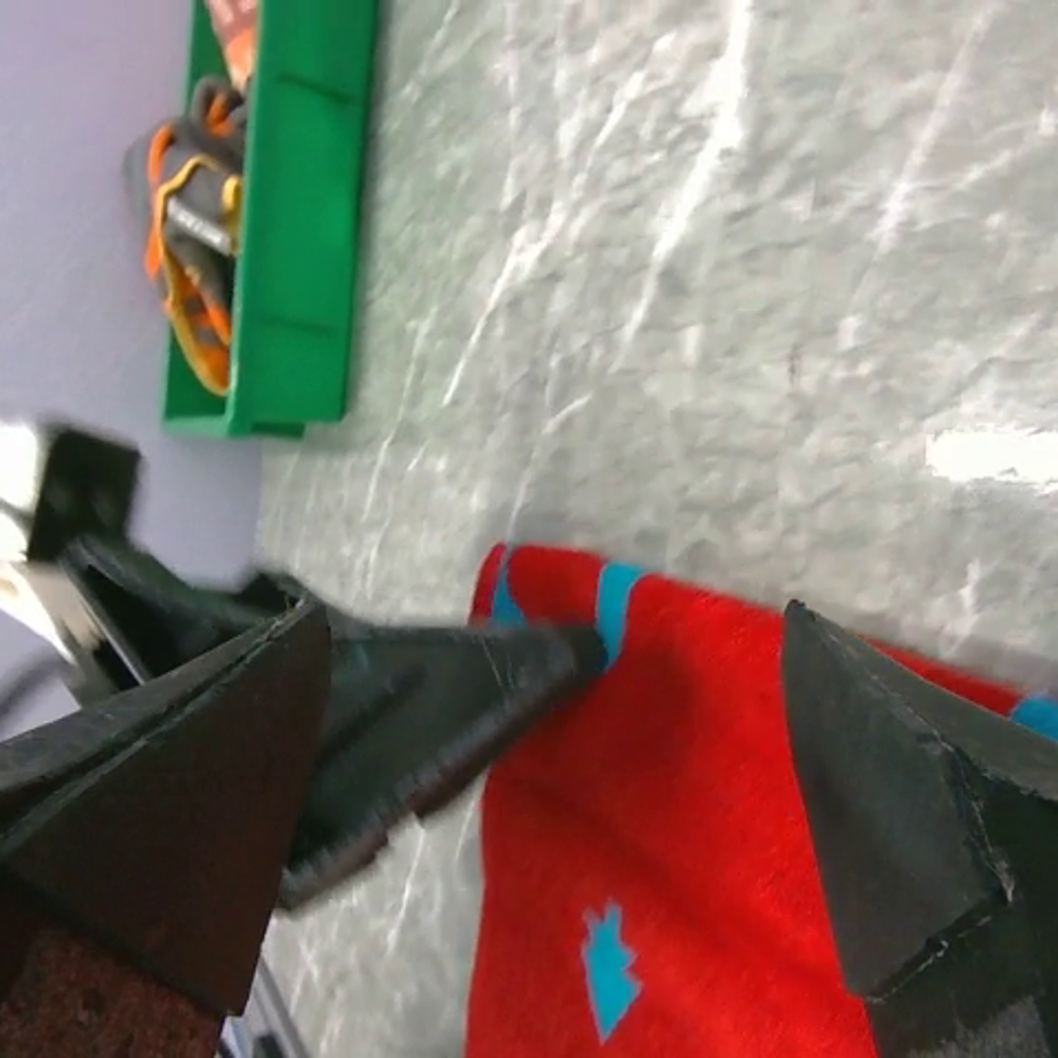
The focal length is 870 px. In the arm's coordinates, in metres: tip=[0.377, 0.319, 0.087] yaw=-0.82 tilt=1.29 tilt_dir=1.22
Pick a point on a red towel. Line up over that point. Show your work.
Red towel: pixel (655, 924)
Going straight down, the gripper lands at: (842, 637)
Error right in the image ≈ -0.063 m
Error up in the image ≈ -0.074 m
Image right, in the arm's axes = (cos(yaw), sin(yaw)) = (cos(-0.82), sin(-0.82)) = (0.682, -0.731)
Image up, in the arm's axes = (-sin(yaw), cos(yaw)) = (0.731, 0.682)
Move = error right × image right + error up × image up = -0.063 × (0.682, -0.731) + (-0.074) × (0.731, 0.682) = (-0.097, -0.004) m
Target = tip + move = (0.377, 0.319) + (-0.097, -0.004) = (0.280, 0.315) m
Length of the move = √((-0.097)² + (-0.004)²) = 0.097 m
Lined up already (within 0.02 m)? 0.097 ≥ 0.02, so no
